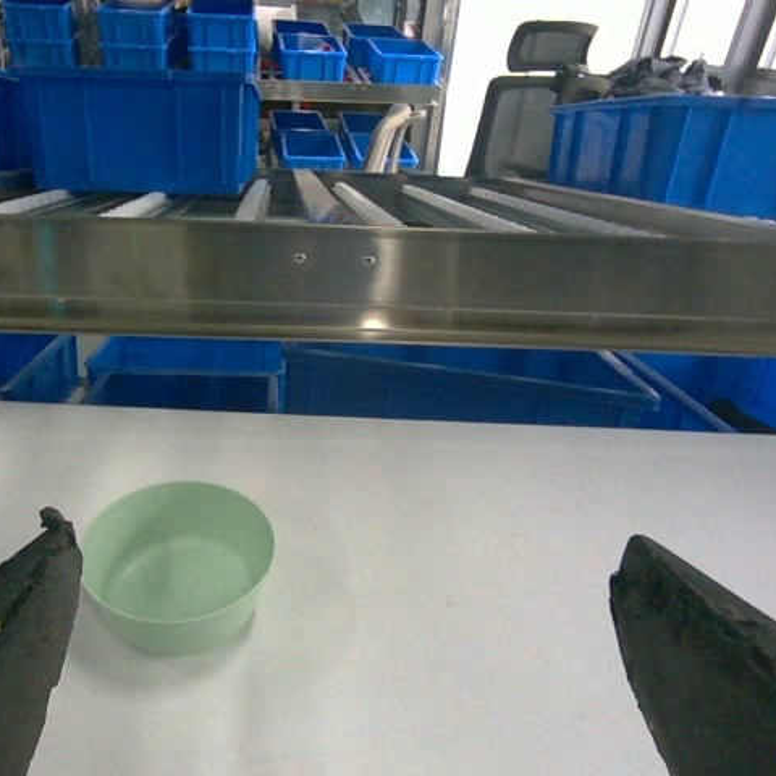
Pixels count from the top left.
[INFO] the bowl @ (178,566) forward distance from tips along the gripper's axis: 9.8 inches
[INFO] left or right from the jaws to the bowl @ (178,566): left
